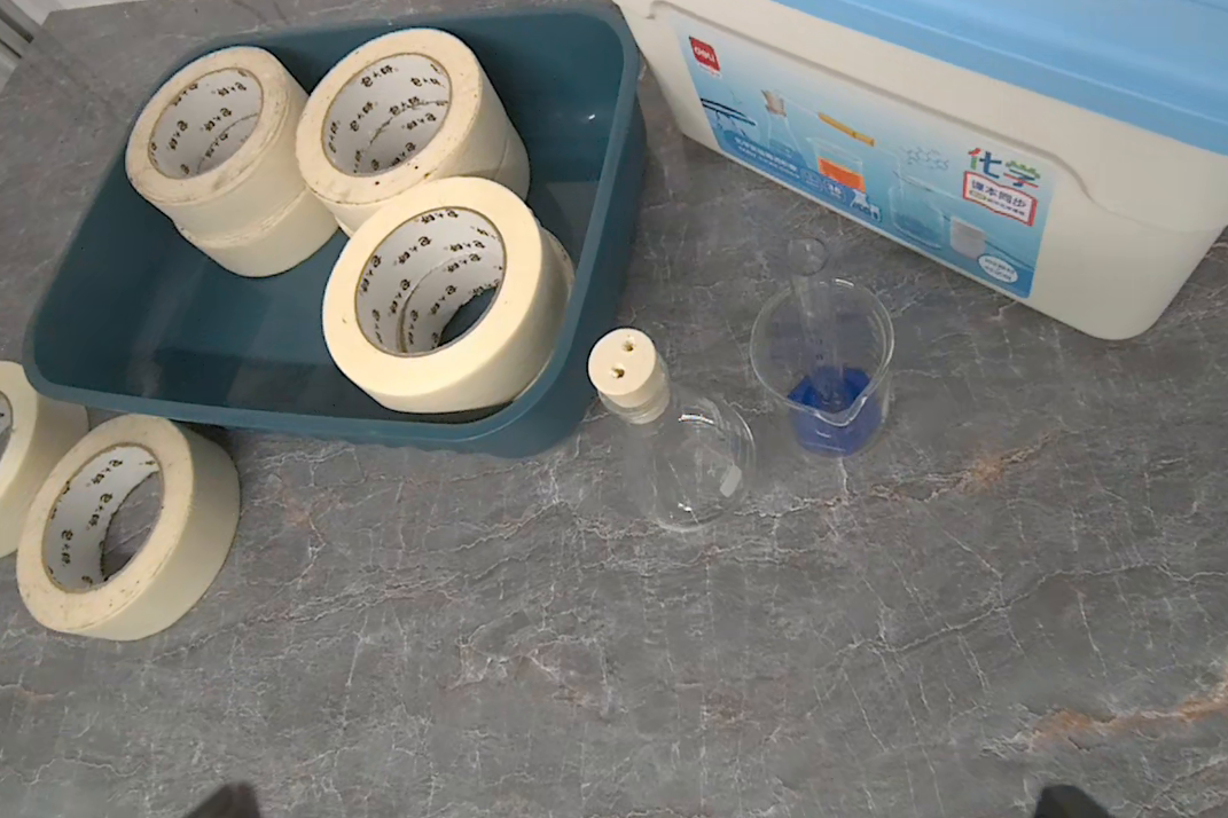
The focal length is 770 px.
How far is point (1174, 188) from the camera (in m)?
0.249
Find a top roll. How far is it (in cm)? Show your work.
Position in the image: (405, 116)
Endpoints: (295, 149), (500, 104)
Size in pixels = sqrt((500 - 295)**2 + (149 - 104)**2) = 210 px
True size ~ 12.2 cm
Distance = focal length * true size / size in pixels = 770 * 12.2 / 210 = 44.7 cm
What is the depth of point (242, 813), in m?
0.094
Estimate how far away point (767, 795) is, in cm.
32.3
